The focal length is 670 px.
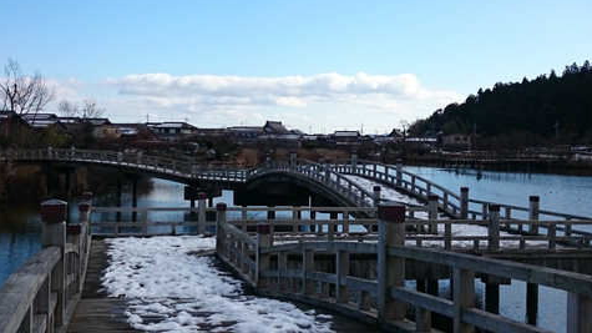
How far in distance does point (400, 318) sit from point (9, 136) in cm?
6328

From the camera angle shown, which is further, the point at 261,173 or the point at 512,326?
the point at 261,173

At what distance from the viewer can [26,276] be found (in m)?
4.13

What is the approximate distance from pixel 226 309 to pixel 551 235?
11258 millimetres

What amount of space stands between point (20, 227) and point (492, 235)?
24507mm

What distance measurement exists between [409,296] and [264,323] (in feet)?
5.76

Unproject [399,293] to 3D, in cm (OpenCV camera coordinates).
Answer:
(108, 134, 728)

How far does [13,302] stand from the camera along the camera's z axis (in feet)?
11.2

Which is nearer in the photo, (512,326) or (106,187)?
(512,326)

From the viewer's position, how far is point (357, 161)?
3872 centimetres

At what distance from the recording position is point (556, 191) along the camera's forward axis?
53.7 metres

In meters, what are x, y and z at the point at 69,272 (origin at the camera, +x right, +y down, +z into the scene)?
(-3.09, 1.45, 8.96)

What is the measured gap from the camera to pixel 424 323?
6969mm

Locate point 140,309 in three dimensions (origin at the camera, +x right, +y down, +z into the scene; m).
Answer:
(-2.10, 1.93, 8.95)

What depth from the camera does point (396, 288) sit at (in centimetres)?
733

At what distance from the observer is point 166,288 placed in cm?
1097

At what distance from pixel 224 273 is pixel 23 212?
2999 cm

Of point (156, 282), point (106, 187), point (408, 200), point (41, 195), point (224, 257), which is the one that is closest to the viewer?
point (156, 282)

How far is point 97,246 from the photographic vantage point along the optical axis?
17.0 m

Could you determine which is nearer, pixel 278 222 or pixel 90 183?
pixel 278 222

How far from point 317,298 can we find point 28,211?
1364 inches

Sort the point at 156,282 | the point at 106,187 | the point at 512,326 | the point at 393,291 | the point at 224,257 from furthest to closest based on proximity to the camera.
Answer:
the point at 106,187 → the point at 224,257 → the point at 156,282 → the point at 393,291 → the point at 512,326

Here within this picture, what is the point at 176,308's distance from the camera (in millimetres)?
9021
